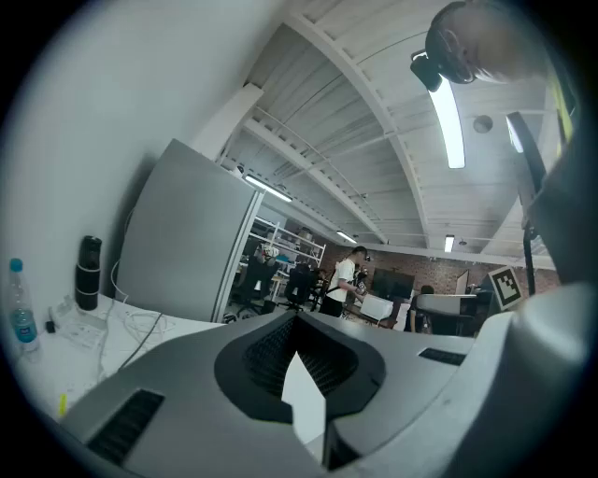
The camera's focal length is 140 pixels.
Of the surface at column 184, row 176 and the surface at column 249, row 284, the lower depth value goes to the surface at column 184, row 176.
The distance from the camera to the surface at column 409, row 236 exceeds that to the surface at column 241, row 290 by 1.49 m.
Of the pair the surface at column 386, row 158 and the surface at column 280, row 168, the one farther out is the surface at column 280, row 168.
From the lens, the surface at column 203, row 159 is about 0.52 m away.
